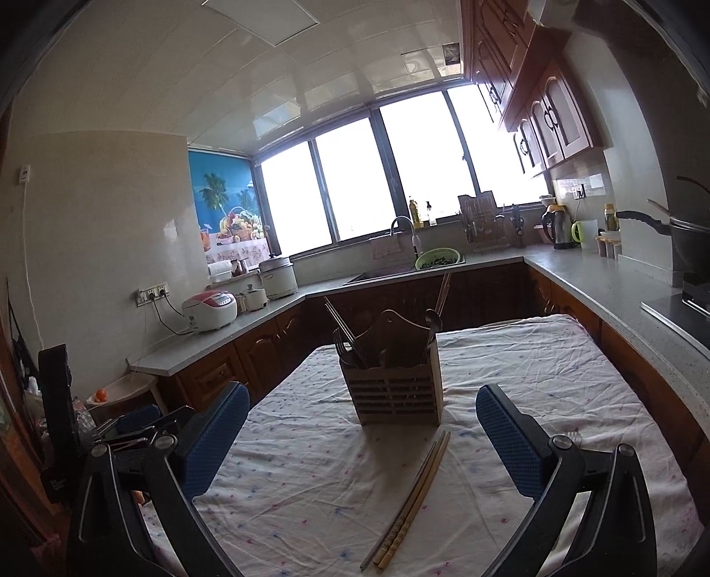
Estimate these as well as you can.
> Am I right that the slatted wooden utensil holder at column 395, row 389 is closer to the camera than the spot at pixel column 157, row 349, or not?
Yep.
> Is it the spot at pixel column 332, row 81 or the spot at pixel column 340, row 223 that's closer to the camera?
The spot at pixel column 332, row 81.
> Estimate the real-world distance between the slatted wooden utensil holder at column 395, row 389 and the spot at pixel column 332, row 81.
2.08 m.
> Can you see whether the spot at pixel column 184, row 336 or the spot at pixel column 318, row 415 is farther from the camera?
The spot at pixel column 184, row 336.
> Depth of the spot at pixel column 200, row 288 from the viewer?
1.66 m.
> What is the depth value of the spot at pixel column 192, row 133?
1.52 m.
